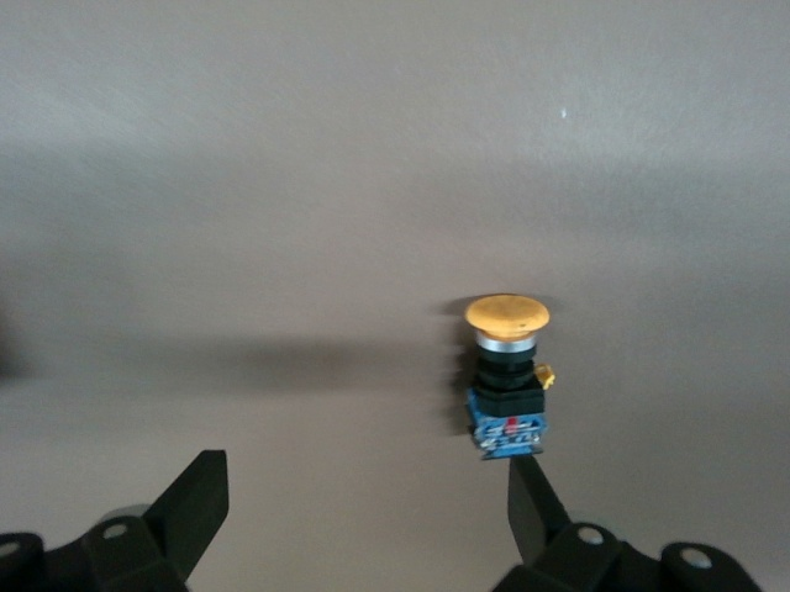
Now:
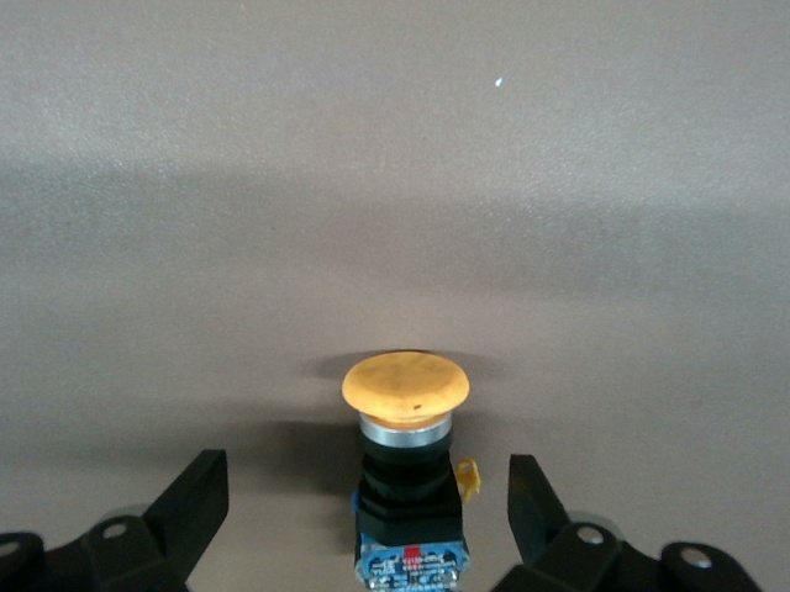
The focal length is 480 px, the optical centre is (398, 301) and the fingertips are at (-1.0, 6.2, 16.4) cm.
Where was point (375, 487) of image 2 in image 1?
[486, 379]
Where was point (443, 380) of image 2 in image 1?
[534, 310]
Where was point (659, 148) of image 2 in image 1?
[673, 124]
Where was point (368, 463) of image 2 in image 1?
[481, 365]
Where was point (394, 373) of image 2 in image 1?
[499, 307]
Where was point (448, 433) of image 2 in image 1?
[535, 345]
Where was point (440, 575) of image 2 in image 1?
[528, 436]
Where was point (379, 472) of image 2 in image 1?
[489, 371]
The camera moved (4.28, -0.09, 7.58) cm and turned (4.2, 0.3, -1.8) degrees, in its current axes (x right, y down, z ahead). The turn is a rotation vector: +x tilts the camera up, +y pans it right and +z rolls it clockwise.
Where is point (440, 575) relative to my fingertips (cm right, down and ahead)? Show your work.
In image 1: (528, 436)
Lens distortion: small
Corrected for the turn = (528, 436) rotated by (-4.2, -0.3, 1.8) degrees = (523, 479)
Parallax in y = 479 − 575 = -96 px
Pixels from centre = 479 − 301 = 178 px
Depth = (focal length × move down − pixels from centre × move ahead) ÷ parallax = (480 × (-0.09) − 178 × 7.58) ÷ (-96) = (-43.2 − 1349.24) ÷ (-96) = -1392.44 ÷ (-96) = 14.5 cm
Right of the camera = (x − centre x) × depth ÷ focal length = (440 − 398) × 14.5 ÷ 480 = 1.3 cm
Down from the camera = (y − centre y) × depth ÷ focal length = (575 − 301) × 14.5 ÷ 480 = 8.3 cm
Offset = (right, down, depth) − fingertips = (1.3, 8.3, 14.5) − (-1.0, 6.2, 16.4) = (2.3, 2.1, -1.9) cm
Between the fingers? no
